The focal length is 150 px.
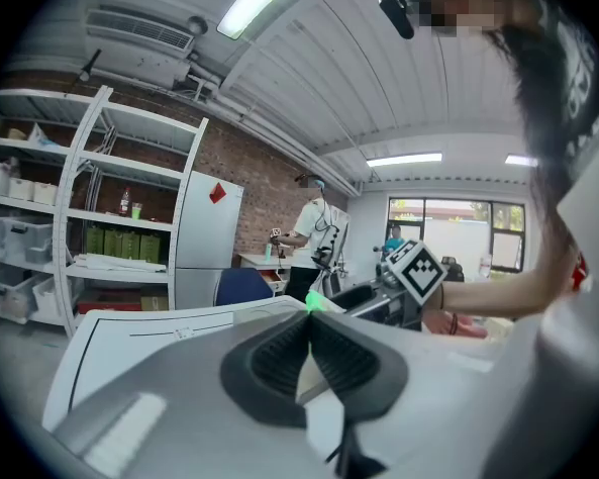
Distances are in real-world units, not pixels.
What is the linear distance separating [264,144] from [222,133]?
0.683 m

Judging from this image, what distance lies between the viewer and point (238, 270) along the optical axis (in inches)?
41.46

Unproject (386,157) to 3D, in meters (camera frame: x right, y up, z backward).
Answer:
(1.349, 1.286, -1.993)

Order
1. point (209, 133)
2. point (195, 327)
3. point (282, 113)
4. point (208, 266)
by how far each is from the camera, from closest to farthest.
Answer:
point (195, 327)
point (208, 266)
point (209, 133)
point (282, 113)

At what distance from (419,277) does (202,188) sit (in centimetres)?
152.6

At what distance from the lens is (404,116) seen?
4.770 ft

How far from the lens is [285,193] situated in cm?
262.5

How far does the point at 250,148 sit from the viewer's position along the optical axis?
6.690ft

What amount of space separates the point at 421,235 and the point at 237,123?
4429mm

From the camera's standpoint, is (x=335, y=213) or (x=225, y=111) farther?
(x=335, y=213)

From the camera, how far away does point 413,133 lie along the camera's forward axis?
5.036 ft

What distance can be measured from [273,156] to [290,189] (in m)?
0.659

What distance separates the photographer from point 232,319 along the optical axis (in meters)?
0.462

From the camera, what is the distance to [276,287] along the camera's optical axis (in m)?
1.777

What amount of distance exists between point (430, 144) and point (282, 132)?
2.438 meters

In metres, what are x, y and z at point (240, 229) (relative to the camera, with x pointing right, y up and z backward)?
(-0.850, 0.137, -2.135)

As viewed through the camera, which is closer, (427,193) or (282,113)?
(282,113)

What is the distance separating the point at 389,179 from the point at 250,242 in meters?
3.633

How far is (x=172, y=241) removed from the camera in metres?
1.026

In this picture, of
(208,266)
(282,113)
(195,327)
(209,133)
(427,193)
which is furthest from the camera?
(427,193)

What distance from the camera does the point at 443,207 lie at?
2.832 meters

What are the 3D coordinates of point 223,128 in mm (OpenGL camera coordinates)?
(-1065, 1524, -1711)

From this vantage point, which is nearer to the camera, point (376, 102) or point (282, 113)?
point (376, 102)
